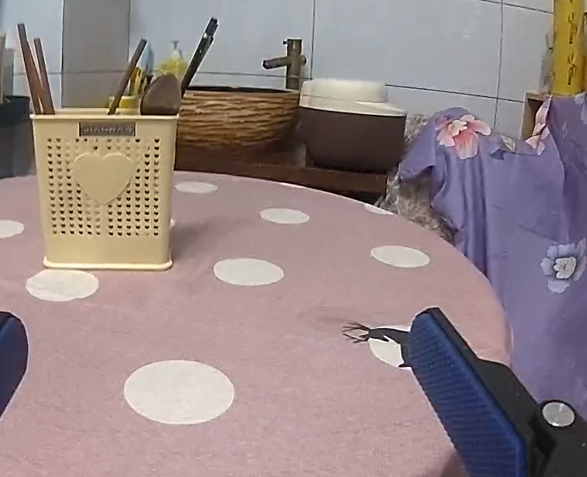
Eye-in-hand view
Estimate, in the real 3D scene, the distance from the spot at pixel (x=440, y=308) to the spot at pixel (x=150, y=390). approx 27.8 centimeters
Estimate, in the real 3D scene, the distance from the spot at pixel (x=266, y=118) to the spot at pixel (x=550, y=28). approx 98.9 centimeters
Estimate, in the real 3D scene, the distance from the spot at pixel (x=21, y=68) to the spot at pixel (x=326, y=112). approx 79.5 centimeters
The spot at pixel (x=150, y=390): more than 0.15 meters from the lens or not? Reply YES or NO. YES.
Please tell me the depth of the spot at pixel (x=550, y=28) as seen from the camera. 124.8 centimeters.
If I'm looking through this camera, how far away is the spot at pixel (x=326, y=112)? I'd estimate 93.1 centimeters.
